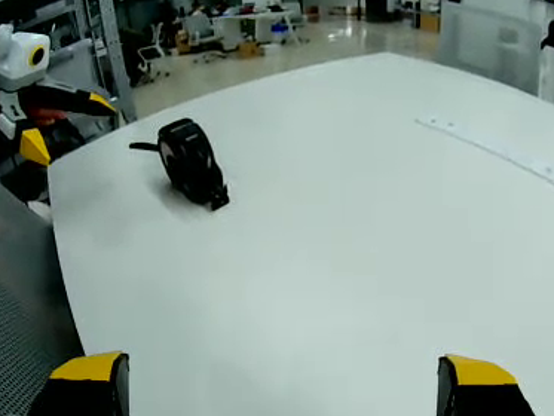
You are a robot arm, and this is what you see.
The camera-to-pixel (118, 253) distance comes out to 30.9 cm.
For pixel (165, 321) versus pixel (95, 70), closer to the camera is pixel (165, 321).
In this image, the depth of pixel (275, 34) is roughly 438.4 cm.
